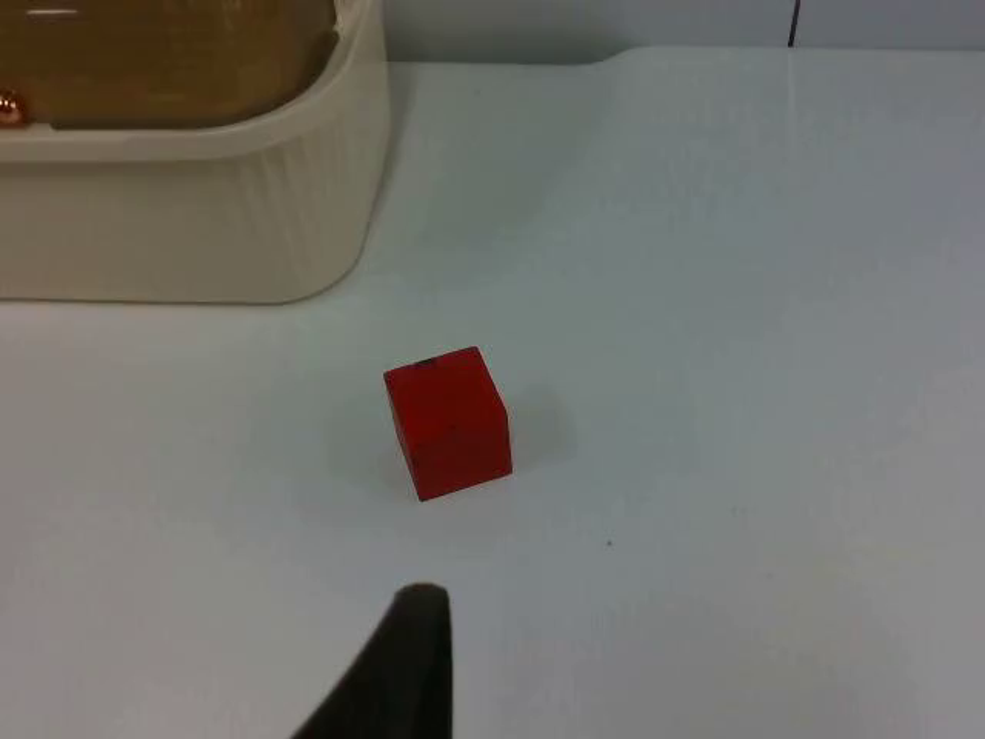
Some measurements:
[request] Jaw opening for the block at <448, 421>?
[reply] 5.0 cm
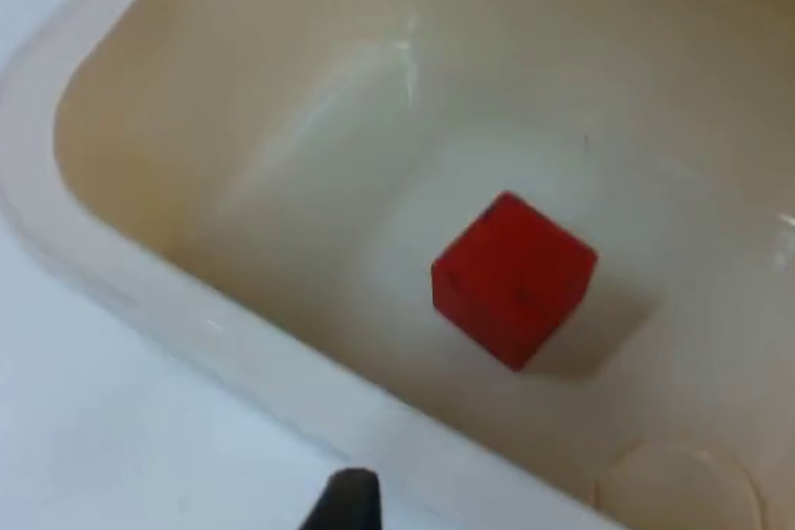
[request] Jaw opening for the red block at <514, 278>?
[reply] 5.9 cm
